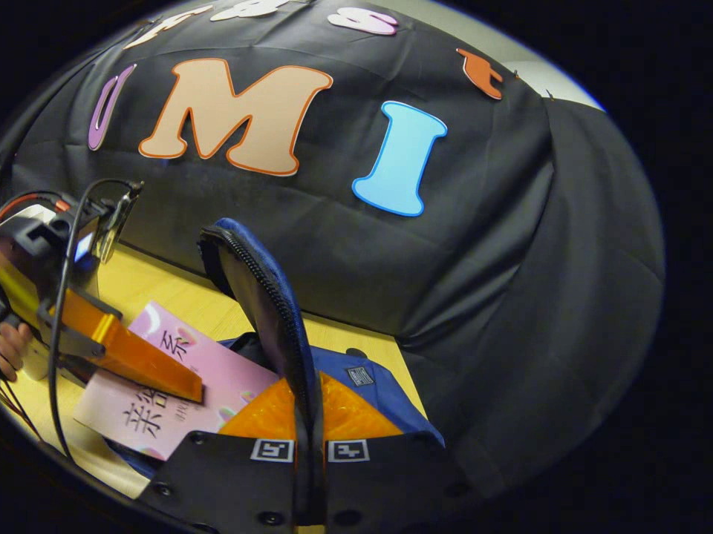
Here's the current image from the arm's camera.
Is the gap between the camera and the spot at [192, 265] smaller than 800mm? (Y/N)
=> Y
Where along the depth axis is the spot at [183, 212], counting from the camera? In millimetres, please.
=> 415
Taking the spot at [325, 409] as the reference, how far behind it is the spot at [449, 423] in depth? In millimetres, please.
=> 534
Which of these is closer to the viewer: the spot at [276, 130] or the spot at [404, 283]?
=> spot at [276, 130]
Looking at this photo, what's the depth of the spot at [339, 283]? In millimetres, please.
=> 545
I need the actual distance from the spot at [192, 265] to the spot at [183, 212], not the on-screen one. In millimetres, please.
=> 152
What's the as-the-crow-flies distance from the spot at [339, 283] to the spot at [276, 130]? In millimetres, please.
=> 405
